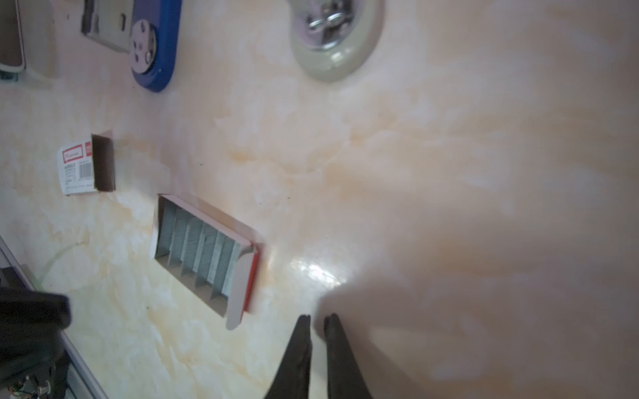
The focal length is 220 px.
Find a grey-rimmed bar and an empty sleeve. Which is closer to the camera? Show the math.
Grey-rimmed bar: pixel (332, 45), depth ≈ 8.3 cm
Empty sleeve: pixel (77, 169), depth ≈ 18.0 cm
Compare the depths: 8.3 < 18.0
Answer: grey-rimmed bar
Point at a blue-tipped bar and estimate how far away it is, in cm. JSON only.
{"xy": [155, 52], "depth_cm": 13.1}
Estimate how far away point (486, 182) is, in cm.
7.2
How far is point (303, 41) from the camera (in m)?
0.088
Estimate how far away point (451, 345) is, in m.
0.078
